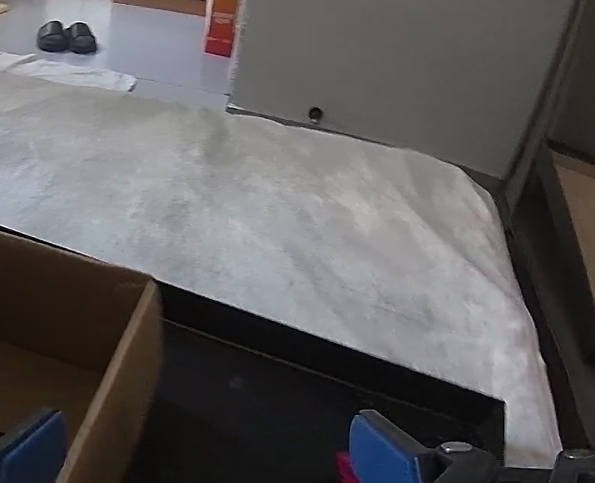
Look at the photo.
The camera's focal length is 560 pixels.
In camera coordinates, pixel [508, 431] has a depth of 0.402 m.
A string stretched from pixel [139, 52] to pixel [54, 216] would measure 1.769 m.
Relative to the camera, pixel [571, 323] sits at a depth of 0.558 m.
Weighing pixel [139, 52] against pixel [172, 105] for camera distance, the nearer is pixel [172, 105].
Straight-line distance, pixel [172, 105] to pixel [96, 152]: 0.155 m.
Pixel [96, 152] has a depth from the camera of 0.593 m.
